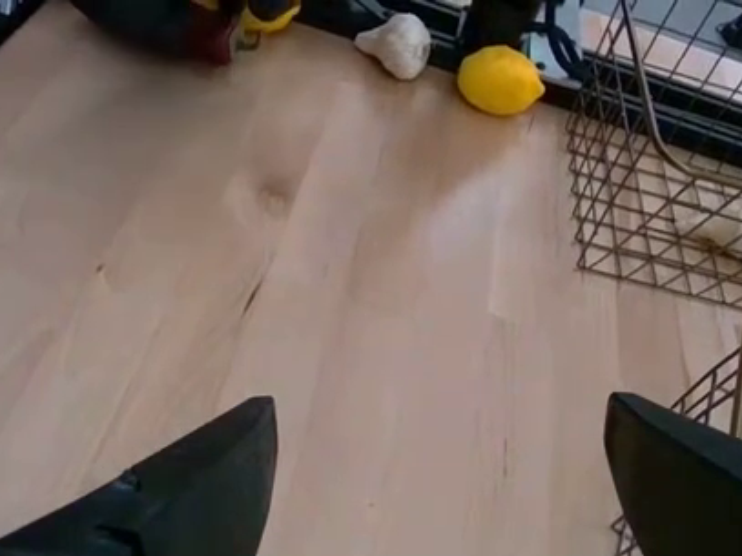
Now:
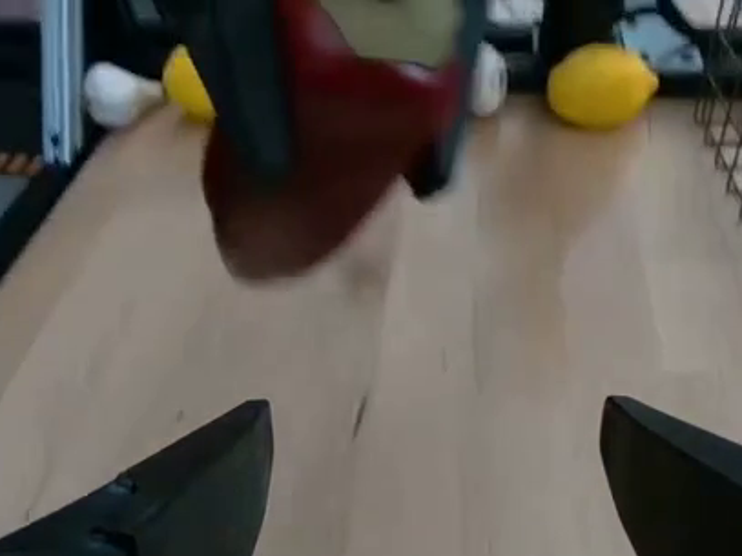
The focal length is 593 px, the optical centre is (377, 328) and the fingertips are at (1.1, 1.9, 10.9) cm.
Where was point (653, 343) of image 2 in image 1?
[485, 291]
